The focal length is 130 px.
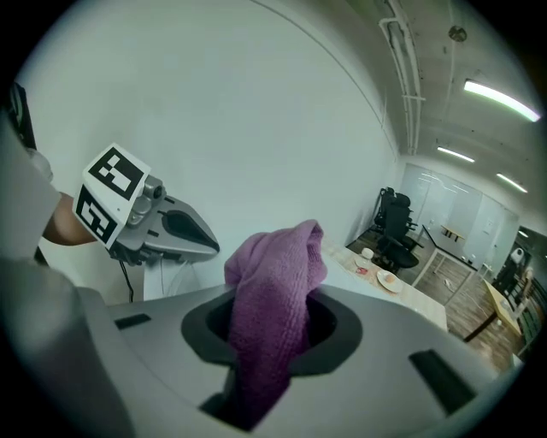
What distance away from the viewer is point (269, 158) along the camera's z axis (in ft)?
2.060

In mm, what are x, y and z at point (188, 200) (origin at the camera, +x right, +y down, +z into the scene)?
(-346, -66, 469)

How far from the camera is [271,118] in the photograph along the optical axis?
542mm

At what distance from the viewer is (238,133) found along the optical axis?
0.488 m

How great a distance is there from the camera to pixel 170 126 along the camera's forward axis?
0.329m

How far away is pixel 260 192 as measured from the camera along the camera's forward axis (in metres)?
0.668

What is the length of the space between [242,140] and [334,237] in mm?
1531

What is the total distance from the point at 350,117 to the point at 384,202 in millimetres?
2497

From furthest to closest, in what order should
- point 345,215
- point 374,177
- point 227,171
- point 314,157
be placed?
point 374,177
point 345,215
point 314,157
point 227,171

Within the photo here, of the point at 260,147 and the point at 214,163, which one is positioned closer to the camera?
the point at 214,163

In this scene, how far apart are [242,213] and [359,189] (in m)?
1.647

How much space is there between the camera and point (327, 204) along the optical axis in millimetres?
1154

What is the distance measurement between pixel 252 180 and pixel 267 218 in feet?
0.802

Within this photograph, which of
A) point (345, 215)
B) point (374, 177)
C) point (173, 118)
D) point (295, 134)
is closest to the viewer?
point (173, 118)

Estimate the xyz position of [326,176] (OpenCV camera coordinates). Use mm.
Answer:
(427, -325, 977)

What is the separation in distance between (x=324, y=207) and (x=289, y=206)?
0.458 meters

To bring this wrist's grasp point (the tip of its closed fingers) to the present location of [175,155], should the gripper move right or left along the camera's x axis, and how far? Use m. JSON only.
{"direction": "left", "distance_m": 0.351}

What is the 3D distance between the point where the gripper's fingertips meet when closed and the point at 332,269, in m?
0.157

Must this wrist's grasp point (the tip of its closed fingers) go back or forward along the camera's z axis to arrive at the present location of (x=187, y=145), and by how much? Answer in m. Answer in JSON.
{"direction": "forward", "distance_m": 0.288}

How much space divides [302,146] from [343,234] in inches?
58.87

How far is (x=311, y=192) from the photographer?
93.5cm

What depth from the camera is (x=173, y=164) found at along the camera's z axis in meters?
0.390

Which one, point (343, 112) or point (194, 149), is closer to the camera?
point (194, 149)

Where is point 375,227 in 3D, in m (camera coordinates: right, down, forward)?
(2.943, 0.298, 3.137)

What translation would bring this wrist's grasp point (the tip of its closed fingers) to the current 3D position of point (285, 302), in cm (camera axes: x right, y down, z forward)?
(1.4, -0.8, -4.6)

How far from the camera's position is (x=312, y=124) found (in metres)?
0.702
